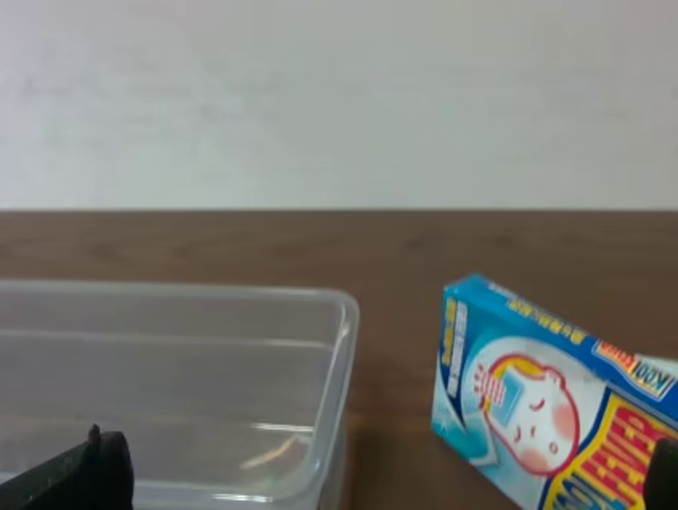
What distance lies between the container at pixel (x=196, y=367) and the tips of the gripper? 257 millimeters
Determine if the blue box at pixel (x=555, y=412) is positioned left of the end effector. No
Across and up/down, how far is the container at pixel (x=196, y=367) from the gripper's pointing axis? 119 millimeters left, then 108 millimeters down
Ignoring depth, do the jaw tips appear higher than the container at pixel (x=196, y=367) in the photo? No
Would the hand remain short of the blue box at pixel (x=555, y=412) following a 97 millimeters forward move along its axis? Yes
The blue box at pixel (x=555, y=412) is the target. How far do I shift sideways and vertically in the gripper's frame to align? 76 millimeters right, then 80 millimeters down
